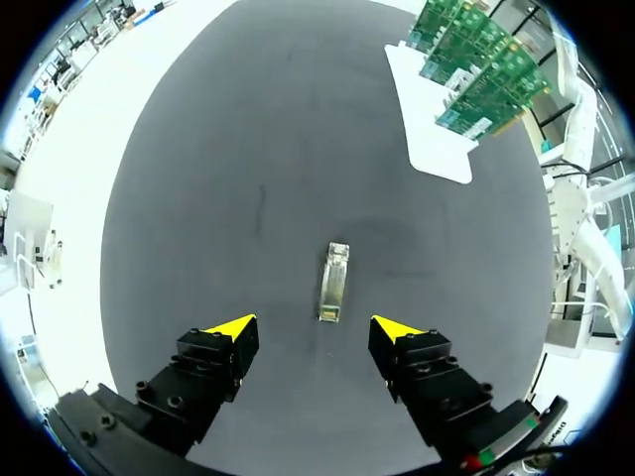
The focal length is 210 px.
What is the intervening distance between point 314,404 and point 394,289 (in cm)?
11.9

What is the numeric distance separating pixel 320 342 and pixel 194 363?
0.10m

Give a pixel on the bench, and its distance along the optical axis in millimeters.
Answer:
(248,149), 158 millimeters

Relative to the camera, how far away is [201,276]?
0.464 feet

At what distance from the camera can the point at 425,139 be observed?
0.573 ft

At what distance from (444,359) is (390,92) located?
25.2 cm

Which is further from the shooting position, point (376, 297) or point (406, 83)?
point (406, 83)

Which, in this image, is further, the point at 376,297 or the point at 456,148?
the point at 456,148

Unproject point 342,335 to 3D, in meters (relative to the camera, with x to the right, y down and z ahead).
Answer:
(0.018, 0.072, 0.148)

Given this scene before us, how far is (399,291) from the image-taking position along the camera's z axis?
6.18 inches

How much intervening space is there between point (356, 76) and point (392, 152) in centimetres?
11.1

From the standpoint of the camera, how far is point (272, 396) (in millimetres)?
134

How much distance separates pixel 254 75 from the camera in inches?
6.70

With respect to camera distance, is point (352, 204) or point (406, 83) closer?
point (352, 204)

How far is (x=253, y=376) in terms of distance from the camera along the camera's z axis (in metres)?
0.14

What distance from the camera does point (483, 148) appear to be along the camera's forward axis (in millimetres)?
194

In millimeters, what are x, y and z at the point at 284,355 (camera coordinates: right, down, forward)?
(-27, 87, 141)

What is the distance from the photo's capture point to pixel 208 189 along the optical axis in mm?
150
